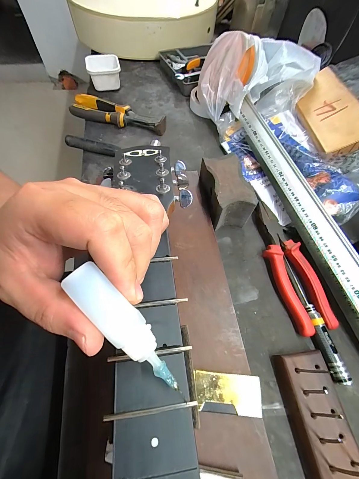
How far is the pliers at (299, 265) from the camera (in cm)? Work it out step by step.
Edge pixels: (264, 204), (327, 327)
Physical span across the line of sight ~ 20.2 cm
Apparent span = sqrt((327 - 264)**2 + (327 - 204)**2) = 138 px
Focal length ~ 210 px
Distance = focal length * physical span / apparent span = 210 * 20.2 / 138 = 30.7 cm
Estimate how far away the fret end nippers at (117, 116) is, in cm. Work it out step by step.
Edge pixels: (73, 103), (165, 130)
Physical span across the line of sight ~ 20.5 cm
Apparent span = sqrt((165 - 73)**2 + (130 - 103)**2) = 96 px
Distance = focal length * physical span / apparent span = 210 * 20.5 / 96 = 44.8 cm
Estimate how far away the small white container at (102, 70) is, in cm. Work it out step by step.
Edge pixels: (102, 54), (102, 91)
Physical span across the line of sight ~ 8.8 cm
Apparent span = 91 - 54 = 37 px
Distance = focal length * physical span / apparent span = 210 * 8.8 / 37 = 49.9 cm
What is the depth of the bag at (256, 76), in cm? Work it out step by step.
Edge pixels: (200, 72), (318, 72)
Physical span across the line of sight ~ 23.6 cm
Apparent span = 318 - 200 = 118 px
Distance = focal length * physical span / apparent span = 210 * 23.6 / 118 = 42.0 cm
